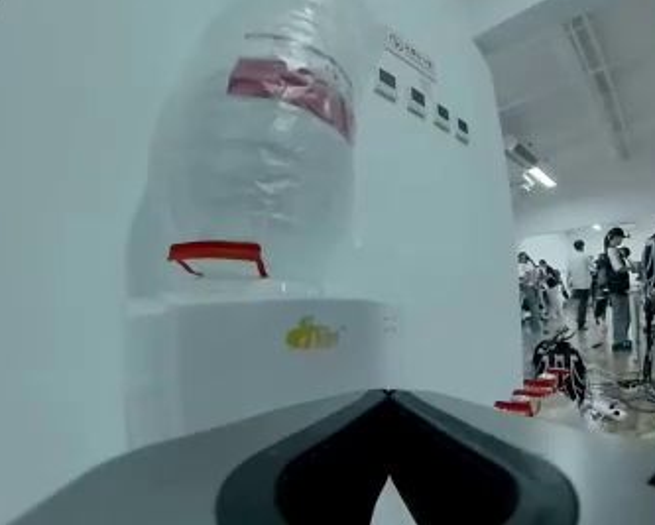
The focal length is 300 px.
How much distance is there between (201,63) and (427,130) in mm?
757

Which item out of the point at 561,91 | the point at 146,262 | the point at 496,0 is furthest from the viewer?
the point at 561,91

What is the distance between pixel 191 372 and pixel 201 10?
68.5cm

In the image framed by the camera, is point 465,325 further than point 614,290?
No

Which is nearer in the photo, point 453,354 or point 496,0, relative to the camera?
point 453,354

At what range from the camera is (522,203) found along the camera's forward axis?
507.6cm

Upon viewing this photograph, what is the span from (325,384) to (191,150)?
0.287 meters

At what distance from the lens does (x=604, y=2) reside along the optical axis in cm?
71.8

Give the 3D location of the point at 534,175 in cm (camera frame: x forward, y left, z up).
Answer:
(426.6, -359.2, 153.1)

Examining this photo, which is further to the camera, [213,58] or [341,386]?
[213,58]

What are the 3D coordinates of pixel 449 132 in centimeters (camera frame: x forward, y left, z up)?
(95.5, -43.1, 47.8)

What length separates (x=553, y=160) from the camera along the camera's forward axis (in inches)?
163.40

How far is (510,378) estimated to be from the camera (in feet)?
3.391

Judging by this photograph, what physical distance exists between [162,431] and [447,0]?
6.191 ft

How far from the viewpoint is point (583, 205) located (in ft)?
13.893

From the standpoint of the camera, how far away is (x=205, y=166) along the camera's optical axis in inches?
12.41

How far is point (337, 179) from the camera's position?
1.218ft

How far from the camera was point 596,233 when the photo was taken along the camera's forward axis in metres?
4.284

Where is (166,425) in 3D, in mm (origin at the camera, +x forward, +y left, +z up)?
(200, 121, -118)

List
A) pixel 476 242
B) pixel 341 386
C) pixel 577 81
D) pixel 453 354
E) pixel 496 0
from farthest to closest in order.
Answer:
pixel 577 81
pixel 496 0
pixel 476 242
pixel 453 354
pixel 341 386

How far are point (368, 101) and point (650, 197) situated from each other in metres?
5.952

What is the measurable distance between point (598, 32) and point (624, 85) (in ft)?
3.456

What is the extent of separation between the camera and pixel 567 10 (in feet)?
2.817
